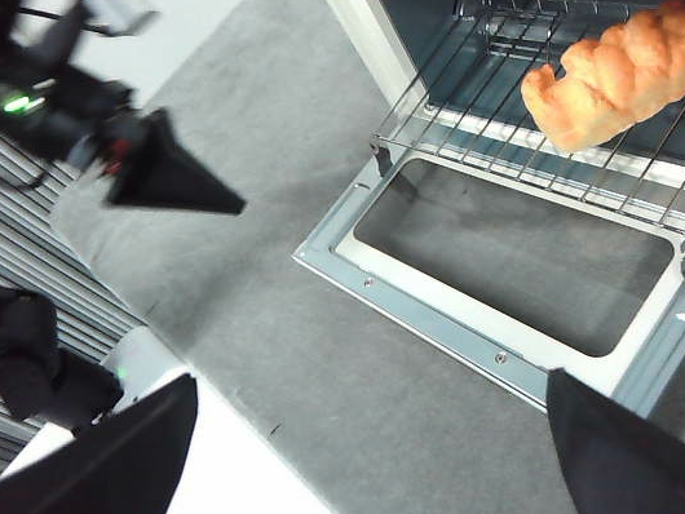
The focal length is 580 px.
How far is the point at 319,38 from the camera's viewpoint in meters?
0.724

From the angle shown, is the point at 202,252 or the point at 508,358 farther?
the point at 202,252

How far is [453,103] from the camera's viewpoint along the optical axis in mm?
482

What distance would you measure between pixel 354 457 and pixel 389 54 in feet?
0.992

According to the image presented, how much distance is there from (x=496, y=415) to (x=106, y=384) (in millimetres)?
351

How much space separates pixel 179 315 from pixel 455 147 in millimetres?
307

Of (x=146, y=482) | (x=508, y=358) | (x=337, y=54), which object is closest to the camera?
(x=146, y=482)

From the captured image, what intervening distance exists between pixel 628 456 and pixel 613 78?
11.39 inches

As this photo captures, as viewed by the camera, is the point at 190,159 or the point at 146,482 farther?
the point at 190,159

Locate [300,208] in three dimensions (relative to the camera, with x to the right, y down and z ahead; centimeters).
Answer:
(-4.1, -4.8, 57.5)

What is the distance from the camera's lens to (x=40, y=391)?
0.430 meters

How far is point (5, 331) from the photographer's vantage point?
415 millimetres

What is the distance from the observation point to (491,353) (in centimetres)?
37.5

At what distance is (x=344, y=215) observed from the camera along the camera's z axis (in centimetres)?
50.6

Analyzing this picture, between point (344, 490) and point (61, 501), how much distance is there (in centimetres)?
34.6

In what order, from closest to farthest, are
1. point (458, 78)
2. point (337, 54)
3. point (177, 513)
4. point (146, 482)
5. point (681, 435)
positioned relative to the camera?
point (146, 482)
point (681, 435)
point (177, 513)
point (458, 78)
point (337, 54)

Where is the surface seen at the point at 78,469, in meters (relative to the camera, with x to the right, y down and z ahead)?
(-0.037, 0.030, 0.085)

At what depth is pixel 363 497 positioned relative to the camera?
38.9cm

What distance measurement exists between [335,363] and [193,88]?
0.512 metres

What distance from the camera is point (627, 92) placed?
32.1 centimetres

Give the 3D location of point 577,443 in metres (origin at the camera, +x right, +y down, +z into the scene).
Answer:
(0.042, 0.033, 0.103)

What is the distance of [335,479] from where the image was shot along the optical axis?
406 mm
